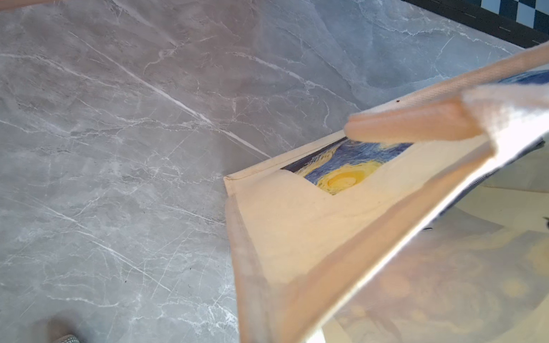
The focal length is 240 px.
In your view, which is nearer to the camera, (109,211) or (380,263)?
(380,263)

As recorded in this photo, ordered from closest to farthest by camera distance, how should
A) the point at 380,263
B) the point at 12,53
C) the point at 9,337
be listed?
the point at 380,263, the point at 9,337, the point at 12,53

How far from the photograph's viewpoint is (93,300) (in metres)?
0.313

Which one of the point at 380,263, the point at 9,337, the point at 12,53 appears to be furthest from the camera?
the point at 12,53

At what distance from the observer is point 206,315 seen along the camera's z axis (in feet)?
1.075

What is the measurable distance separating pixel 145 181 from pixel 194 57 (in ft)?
0.606

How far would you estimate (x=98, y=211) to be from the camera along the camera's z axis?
32.5 cm

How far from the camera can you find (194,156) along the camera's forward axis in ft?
1.143

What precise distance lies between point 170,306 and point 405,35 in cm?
54.9

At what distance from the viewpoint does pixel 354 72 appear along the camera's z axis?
396 mm

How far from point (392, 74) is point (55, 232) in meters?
0.545

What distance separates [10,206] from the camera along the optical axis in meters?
0.313

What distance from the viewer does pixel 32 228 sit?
31.4 centimetres

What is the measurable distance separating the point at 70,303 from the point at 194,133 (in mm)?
260

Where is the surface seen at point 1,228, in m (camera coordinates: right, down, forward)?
(-0.345, 0.069, 0.310)

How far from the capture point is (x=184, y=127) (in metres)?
0.351

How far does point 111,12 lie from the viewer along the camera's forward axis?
1.168ft

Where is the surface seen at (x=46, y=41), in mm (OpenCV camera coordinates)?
(-312, -167, 341)

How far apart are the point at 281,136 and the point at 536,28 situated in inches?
18.94

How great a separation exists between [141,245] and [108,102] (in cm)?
19.2

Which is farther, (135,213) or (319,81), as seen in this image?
(319,81)

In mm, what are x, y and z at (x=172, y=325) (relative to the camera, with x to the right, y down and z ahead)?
(-139, 195, 321)

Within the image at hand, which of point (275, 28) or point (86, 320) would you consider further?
point (275, 28)
